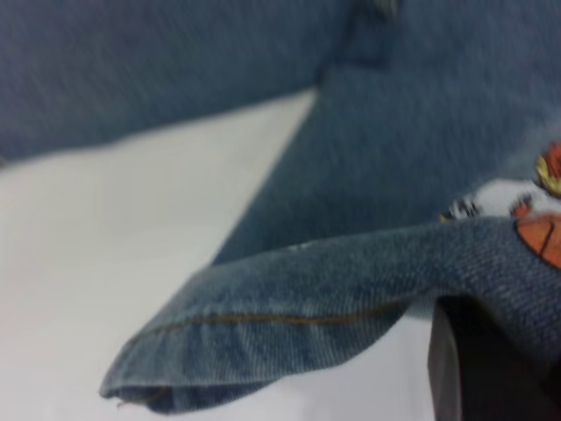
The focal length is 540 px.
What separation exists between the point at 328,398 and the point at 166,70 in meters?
0.200

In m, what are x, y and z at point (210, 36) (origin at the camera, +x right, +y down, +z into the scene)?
(-0.041, -0.099, 0.295)

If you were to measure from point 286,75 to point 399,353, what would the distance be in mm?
163

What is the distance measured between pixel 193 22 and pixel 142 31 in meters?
0.029

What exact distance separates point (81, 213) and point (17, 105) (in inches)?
2.78

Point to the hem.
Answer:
(219,342)

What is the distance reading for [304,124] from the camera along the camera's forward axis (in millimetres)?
296

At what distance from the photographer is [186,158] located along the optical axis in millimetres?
301

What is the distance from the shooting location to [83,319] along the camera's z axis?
0.994 ft

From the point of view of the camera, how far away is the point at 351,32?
28.9 centimetres

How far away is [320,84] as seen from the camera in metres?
0.299

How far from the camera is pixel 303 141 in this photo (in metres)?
0.290

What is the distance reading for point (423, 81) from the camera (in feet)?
0.908

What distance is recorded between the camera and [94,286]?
0.994 feet

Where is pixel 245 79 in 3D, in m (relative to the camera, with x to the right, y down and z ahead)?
(-0.022, -0.075, 0.294)
